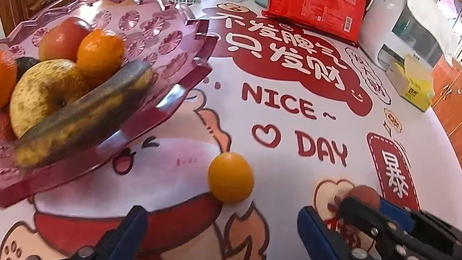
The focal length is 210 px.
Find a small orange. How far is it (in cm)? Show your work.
Position in the image: (230, 177)
Opposite edges: (226, 152), (235, 203)
Size in the image = √((235 − 226)² + (203 − 152)²) = 52 px
Real size ≈ 3.4 cm
Depth = focal length × real size / size in the image = 210 × 3.4 / 52 = 13.7 cm
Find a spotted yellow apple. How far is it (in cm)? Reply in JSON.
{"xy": [45, 94], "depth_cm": 10.1}
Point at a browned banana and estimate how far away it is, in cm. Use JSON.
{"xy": [90, 115], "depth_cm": 10.1}
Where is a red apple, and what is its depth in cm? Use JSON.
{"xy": [62, 38], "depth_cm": 14.2}
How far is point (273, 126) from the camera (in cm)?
20.6
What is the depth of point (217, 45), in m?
0.280
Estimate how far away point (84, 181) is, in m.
0.137
